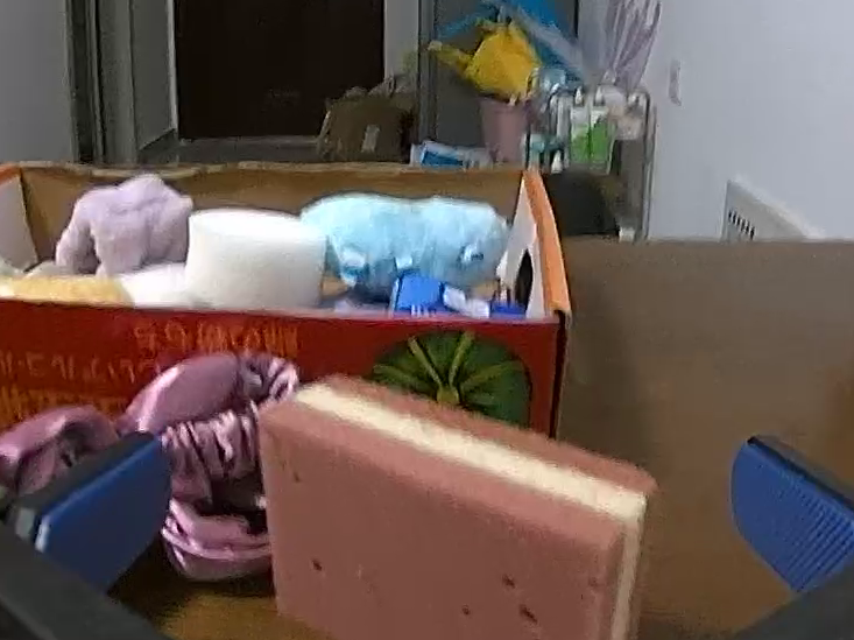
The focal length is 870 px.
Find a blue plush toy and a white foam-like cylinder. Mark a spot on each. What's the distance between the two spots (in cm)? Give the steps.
Blue plush toy: pixel (383, 240), depth ~ 35.8 cm
White foam-like cylinder: pixel (248, 261), depth ~ 34.8 cm
Difference in the image plane ~ 5.6 cm
Depth difference = 35.8 - 34.8 = 1.0 cm
Total distance = sqrt(difference in the image plane**2 + depth difference**2) = sqrt(5.6**2 + 1.0**2) = 5.7 cm
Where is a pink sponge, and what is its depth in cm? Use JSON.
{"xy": [442, 540], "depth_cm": 19.1}
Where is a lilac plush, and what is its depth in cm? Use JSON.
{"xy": [132, 224], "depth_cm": 38.4}
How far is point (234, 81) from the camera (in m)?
4.762
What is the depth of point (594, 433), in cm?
34.8
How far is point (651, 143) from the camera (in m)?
2.032
